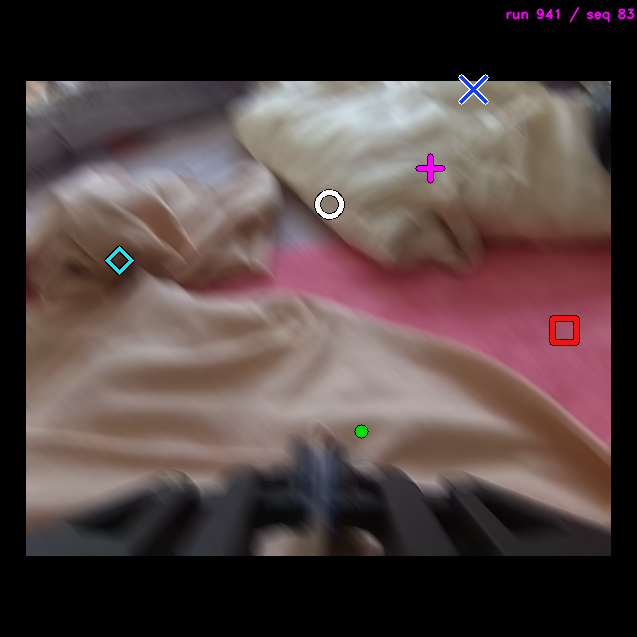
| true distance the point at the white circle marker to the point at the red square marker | 19.1cm |
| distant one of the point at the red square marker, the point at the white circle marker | The point at the white circle marker |
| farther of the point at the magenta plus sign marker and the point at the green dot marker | The point at the magenta plus sign marker |
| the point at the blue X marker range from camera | 40.1cm |
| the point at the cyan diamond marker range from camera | 25.2cm |
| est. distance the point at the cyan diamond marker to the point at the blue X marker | 40.2cm |
